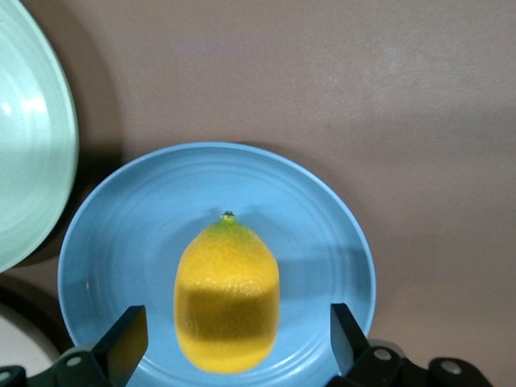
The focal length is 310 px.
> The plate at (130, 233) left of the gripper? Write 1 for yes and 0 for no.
1
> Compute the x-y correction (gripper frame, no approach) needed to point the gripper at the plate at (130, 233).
71 mm to the left, then 31 mm up
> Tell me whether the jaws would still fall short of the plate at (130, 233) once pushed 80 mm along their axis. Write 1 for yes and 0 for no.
0
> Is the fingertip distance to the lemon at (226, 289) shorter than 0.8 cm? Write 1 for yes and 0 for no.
0
